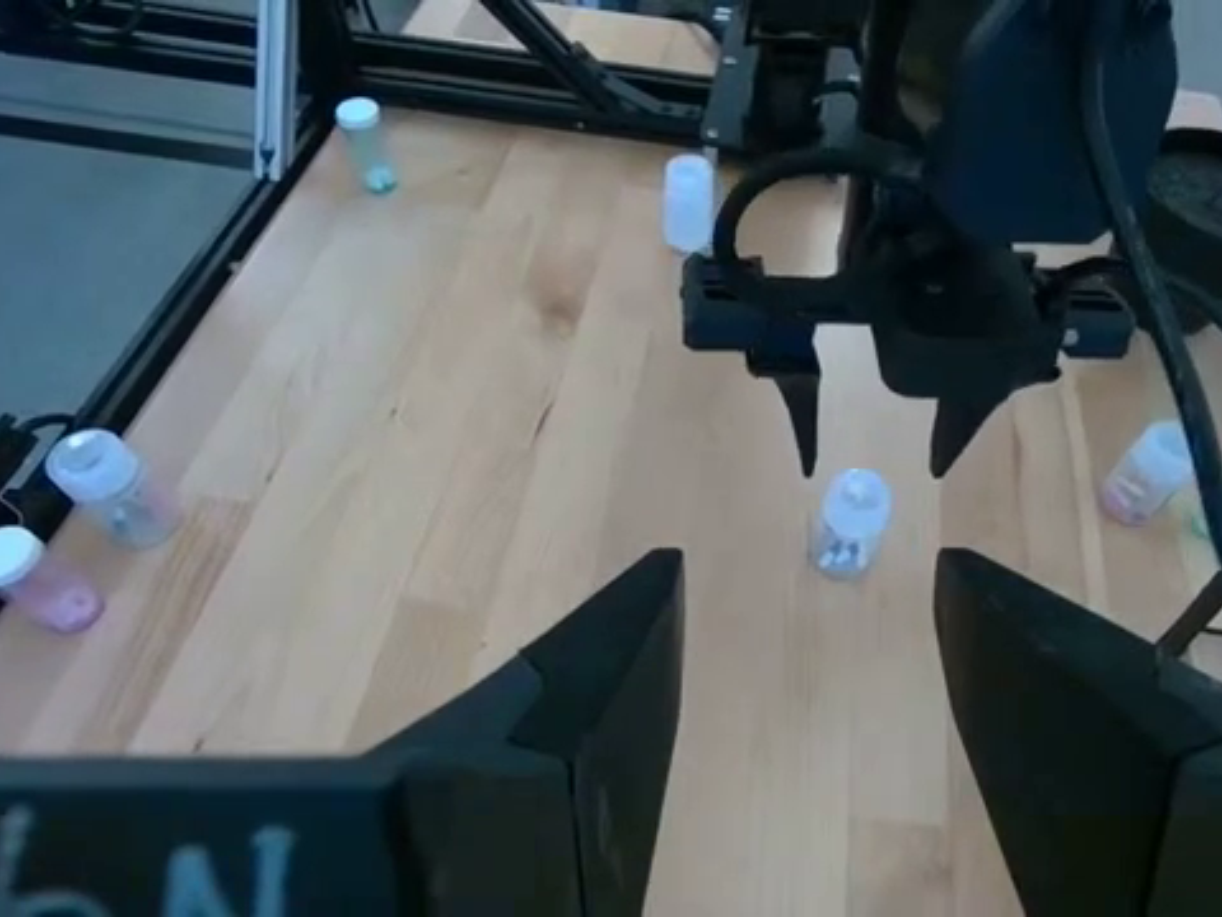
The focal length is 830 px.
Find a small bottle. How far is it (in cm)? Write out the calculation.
Location: (11, 564)
Endpoints: (18, 607), (49, 554)
Size in pixels = √((49 - 18)² + (607 - 554)²) = 61 px
Real size ≈ 2.8 cm
Distance from the camera = focal length × real size / size in pixels = 830 × 2.8 / 61 = 38.1 cm
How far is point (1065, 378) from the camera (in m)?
0.55
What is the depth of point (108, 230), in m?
1.72
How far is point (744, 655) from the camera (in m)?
0.42
